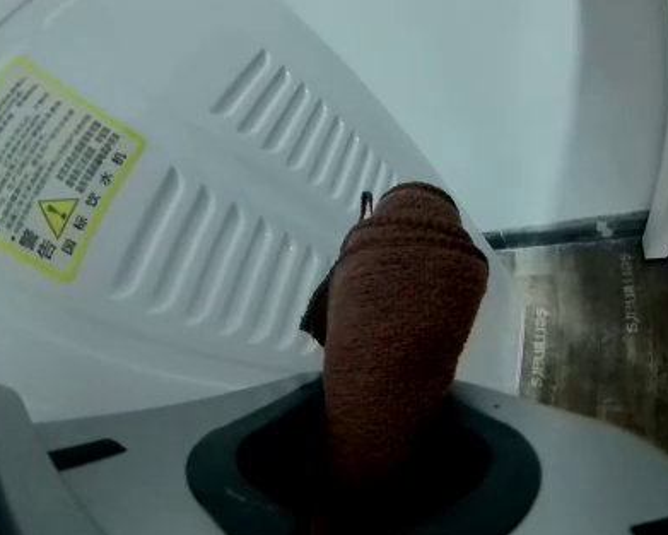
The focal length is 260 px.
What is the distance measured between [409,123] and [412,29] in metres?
0.14

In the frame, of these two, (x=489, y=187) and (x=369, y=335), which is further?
(x=489, y=187)

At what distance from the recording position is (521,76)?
207 mm

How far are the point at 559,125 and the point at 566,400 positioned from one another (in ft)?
1.69

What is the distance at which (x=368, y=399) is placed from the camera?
7.2 centimetres

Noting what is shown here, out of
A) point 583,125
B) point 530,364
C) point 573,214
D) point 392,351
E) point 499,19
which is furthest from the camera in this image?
point 530,364

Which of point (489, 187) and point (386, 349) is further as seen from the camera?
point (489, 187)

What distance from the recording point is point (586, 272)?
0.41 m

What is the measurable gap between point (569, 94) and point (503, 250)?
1.491ft

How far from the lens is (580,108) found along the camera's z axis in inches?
7.94

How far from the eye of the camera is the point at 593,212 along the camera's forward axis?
34.5cm

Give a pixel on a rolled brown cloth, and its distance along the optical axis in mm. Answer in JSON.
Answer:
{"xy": [398, 303], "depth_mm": 71}

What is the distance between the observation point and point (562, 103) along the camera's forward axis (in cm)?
20.9

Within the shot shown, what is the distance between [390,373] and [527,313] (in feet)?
1.97

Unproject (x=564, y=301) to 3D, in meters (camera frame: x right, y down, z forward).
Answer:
(0.501, 0.086, 0.436)

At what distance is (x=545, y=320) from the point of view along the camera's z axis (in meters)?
0.46

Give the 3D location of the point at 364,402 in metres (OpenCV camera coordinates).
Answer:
(0.008, 0.040, 0.072)

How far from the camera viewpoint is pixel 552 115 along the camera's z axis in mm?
231

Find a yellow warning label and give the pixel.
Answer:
(38,164)
